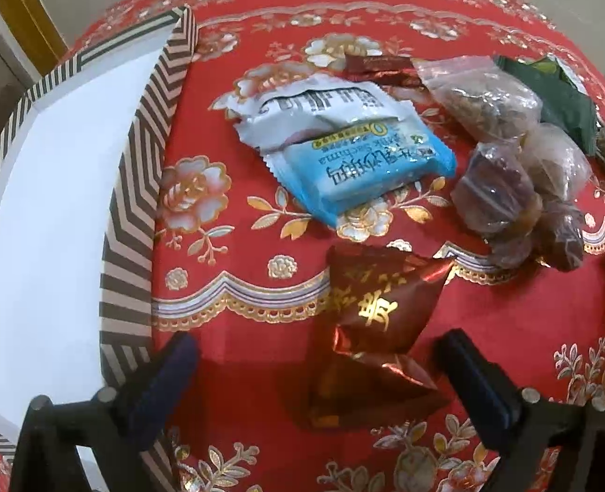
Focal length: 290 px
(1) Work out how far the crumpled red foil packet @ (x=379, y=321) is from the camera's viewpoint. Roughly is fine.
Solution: 8 cm
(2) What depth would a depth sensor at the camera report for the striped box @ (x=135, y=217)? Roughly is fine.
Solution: 11 cm
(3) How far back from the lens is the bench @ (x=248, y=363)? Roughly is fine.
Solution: 11 cm
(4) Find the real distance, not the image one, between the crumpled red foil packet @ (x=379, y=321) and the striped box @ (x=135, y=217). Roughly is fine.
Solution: 11 cm
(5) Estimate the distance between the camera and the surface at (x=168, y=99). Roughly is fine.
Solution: 14 cm
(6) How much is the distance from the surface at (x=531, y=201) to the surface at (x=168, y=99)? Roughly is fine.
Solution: 20 cm
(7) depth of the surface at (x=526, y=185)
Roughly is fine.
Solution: 9 cm
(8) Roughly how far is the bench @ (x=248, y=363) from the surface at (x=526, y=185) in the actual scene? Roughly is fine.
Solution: 14 cm
